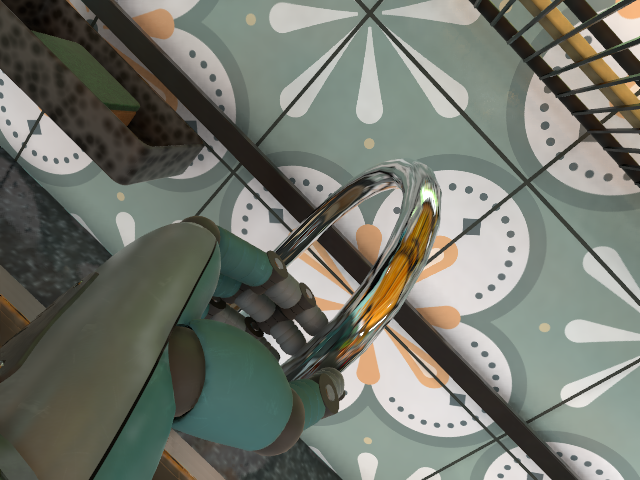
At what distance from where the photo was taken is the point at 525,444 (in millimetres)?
455

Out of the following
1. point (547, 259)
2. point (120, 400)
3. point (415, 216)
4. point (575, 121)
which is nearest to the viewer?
point (120, 400)

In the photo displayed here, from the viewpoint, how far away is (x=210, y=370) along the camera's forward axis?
0.092m

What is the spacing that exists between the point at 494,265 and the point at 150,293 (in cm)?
43.0

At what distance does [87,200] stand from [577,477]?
2.432 ft

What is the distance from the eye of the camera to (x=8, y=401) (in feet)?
0.215

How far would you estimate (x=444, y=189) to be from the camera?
0.432 m

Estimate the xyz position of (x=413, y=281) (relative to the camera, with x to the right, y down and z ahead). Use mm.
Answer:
(47, 21, 187)

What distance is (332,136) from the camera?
1.449 ft

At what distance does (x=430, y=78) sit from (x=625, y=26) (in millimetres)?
181

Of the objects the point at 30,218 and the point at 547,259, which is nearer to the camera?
the point at 547,259

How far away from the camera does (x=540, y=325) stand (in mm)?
452

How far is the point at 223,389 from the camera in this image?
9.3cm

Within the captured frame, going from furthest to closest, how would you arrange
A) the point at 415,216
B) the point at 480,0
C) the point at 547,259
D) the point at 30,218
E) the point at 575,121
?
the point at 30,218 → the point at 547,259 → the point at 575,121 → the point at 480,0 → the point at 415,216

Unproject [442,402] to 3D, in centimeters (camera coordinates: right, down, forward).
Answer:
(16.6, 22.1, 50.8)

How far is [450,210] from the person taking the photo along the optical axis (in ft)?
1.433

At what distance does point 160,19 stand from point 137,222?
26.2 centimetres

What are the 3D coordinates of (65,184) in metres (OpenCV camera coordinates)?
(-0.366, -0.080, 0.538)

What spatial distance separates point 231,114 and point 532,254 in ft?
1.293

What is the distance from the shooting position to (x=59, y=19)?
1.381ft

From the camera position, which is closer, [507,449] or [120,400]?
[120,400]

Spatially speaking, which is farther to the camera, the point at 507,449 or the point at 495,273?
the point at 507,449

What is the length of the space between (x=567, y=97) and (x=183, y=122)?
1.270ft
